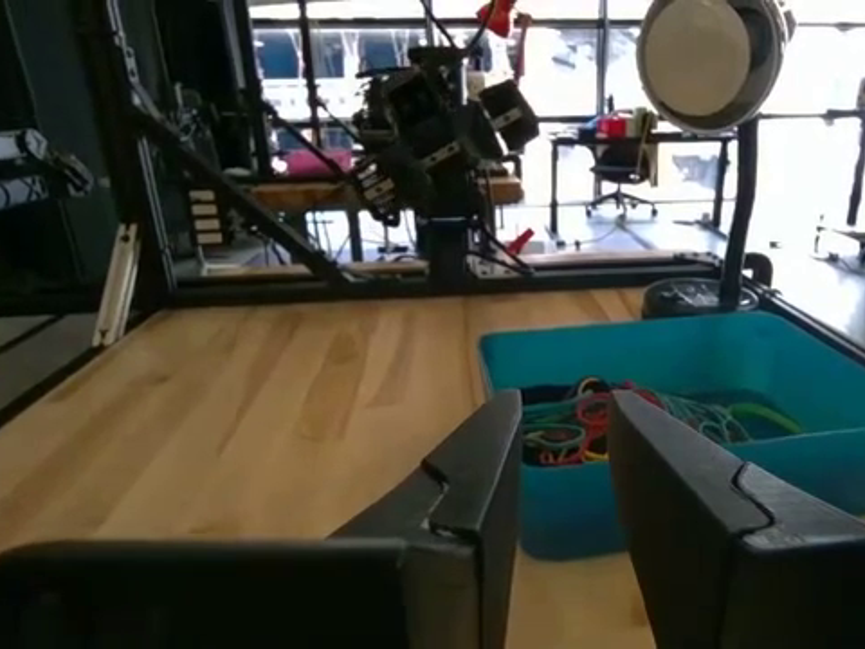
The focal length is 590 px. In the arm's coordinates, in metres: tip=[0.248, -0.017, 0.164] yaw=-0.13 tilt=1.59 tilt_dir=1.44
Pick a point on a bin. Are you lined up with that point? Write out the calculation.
Bin: pixel (795, 458)
Where the gripper would land if lowered vertically: below the picture
Error right in the picture ≈ 0.132 m
Error up in the picture ≈ 0.176 m
Picture right, in the arm's axes = (cos(yaw), sin(yaw)) = (cos(-0.13), sin(-0.13)) = (0.992, -0.130)
Picture up, in the arm's axes = (-sin(yaw), cos(yaw)) = (0.130, 0.992)
Move = error right × picture right + error up × picture up = 0.132 × (0.992, -0.130) + 0.176 × (0.130, 0.992) = (0.154, 0.157) m
New position = tip + move = (0.248, -0.017) + (0.154, 0.157) = (0.402, 0.140) m
Distance to move = √(0.154² + 0.157²) = 0.220 m
Lined up (within 0.02 m)? 0.220 ≥ 0.02, so no
